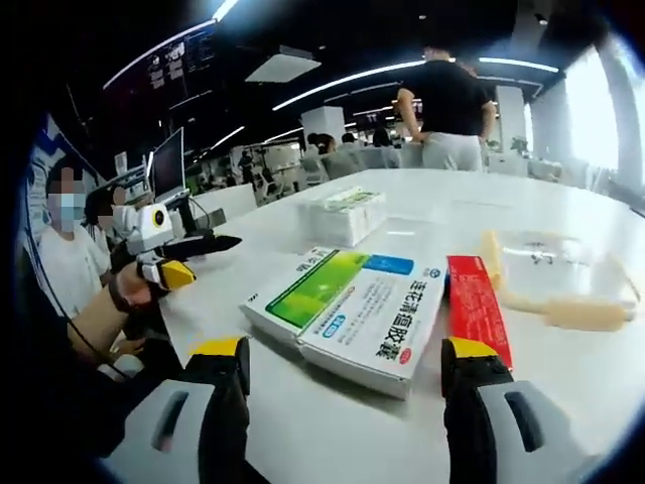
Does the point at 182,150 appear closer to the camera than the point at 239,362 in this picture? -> no
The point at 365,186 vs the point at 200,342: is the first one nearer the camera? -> no
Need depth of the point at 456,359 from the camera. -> about 3.0 inches
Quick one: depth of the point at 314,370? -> about 5.6 inches
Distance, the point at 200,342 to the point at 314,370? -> about 5.1 inches
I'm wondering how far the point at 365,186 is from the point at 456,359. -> about 29.2 inches
